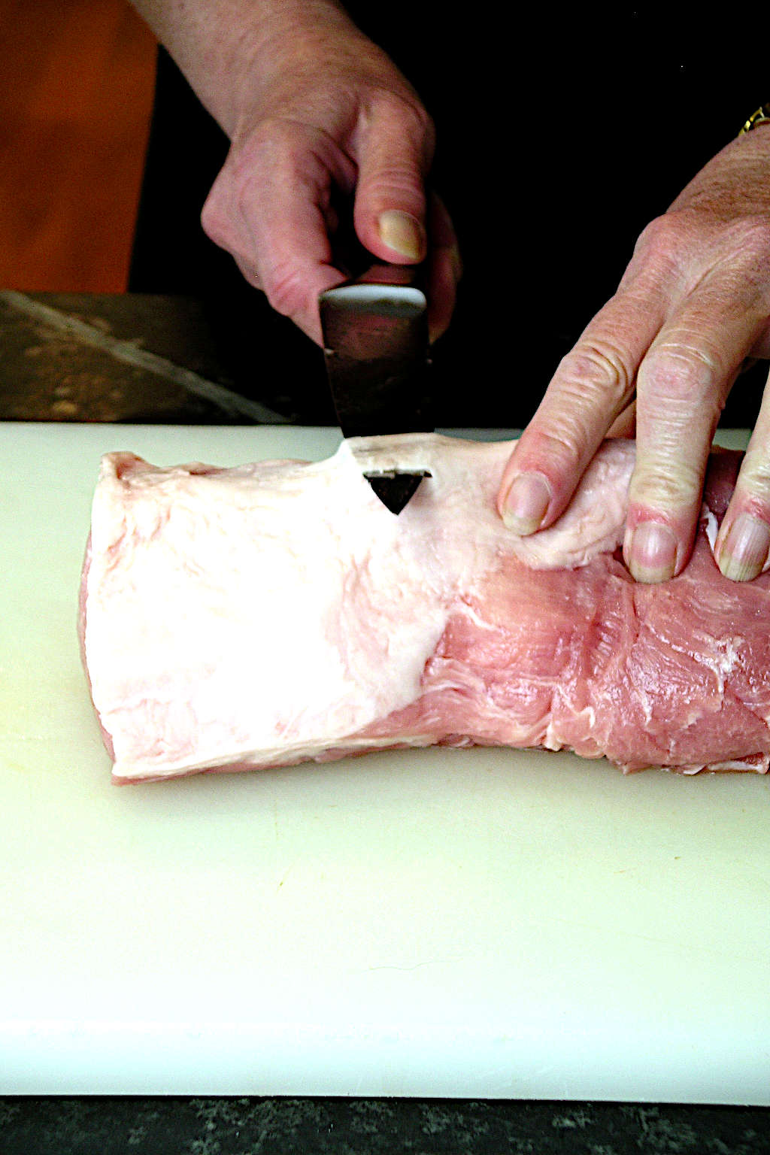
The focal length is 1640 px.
- the white fat layer at (298, 592) camera depth: 484 millimetres
- further back: point (299, 554) or point (288, 103): point (288, 103)
- measured depth of the knife at (379, 364): 499 millimetres
- the white fat layer at (298, 592) ↔ point (299, 554) distance: 12 millimetres
- depth to point (138, 577): 483 millimetres
- Distance (point (633, 937), the knife at (379, 364)): 185 millimetres
